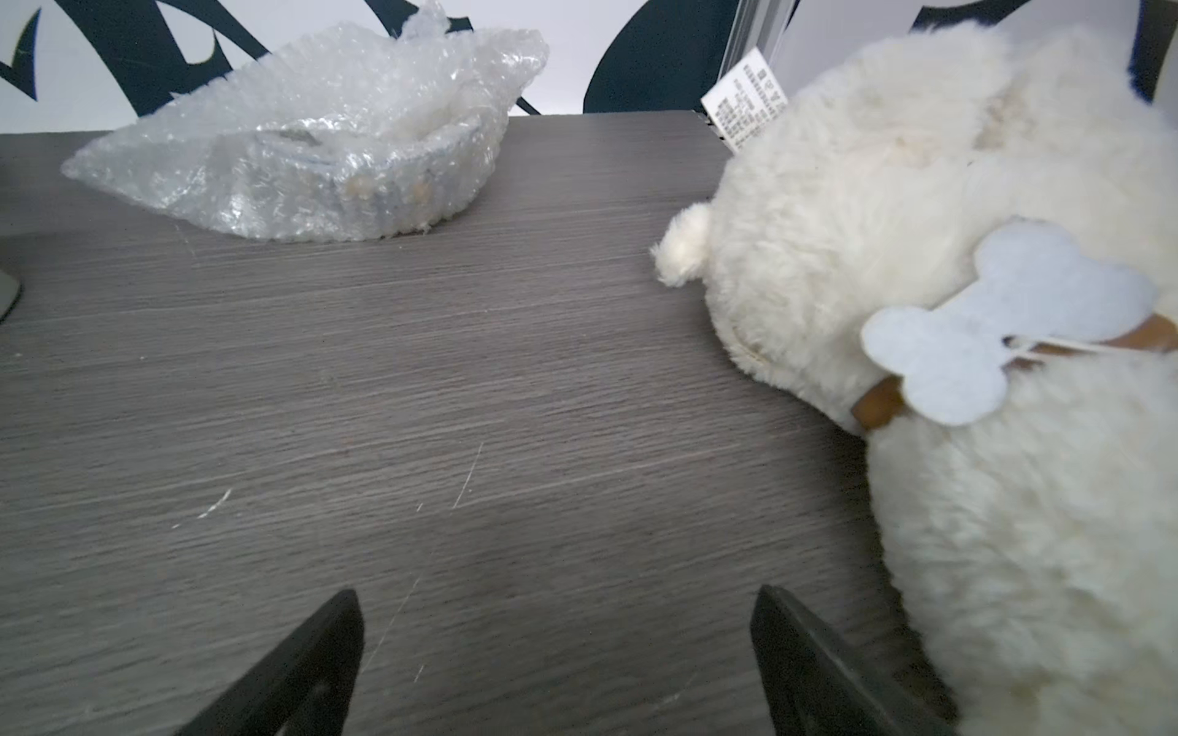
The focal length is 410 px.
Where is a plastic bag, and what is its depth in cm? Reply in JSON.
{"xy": [341, 141], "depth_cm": 19.1}
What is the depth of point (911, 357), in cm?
12.1
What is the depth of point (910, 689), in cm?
12.4
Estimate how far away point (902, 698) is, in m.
0.065
